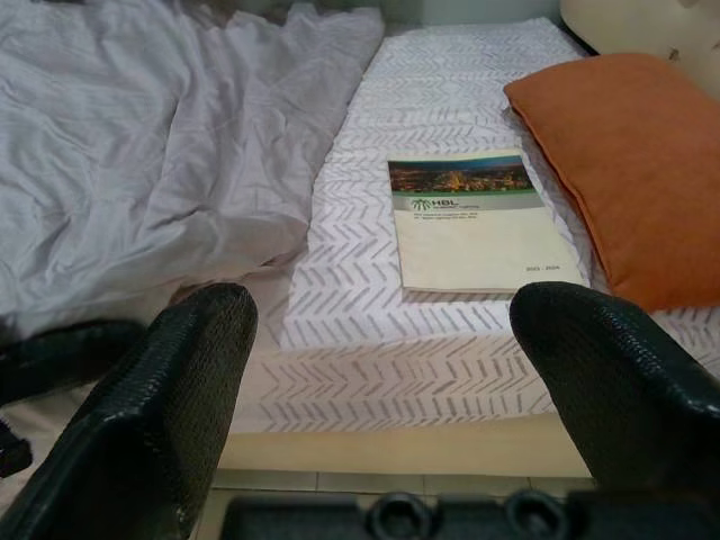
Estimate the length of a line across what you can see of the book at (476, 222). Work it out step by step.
Physical size ≈ 19.8 cm
Opposite edges: (396, 231), (549, 214)
Size in pixels = √((549 - 396)² + (231 - 214)²) = 154 px
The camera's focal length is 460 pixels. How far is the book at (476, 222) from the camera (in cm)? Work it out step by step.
Distance = focal length × physical size / size in pixels = 460 × 19.8 / 154 = 59.1 cm
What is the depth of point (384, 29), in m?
1.027
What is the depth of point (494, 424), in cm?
57.3
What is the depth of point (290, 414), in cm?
55.2
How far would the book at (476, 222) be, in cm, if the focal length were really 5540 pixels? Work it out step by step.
Distance = focal length × physical size / size in pixels = 5540 × 19.8 / 154 = 712.3 cm
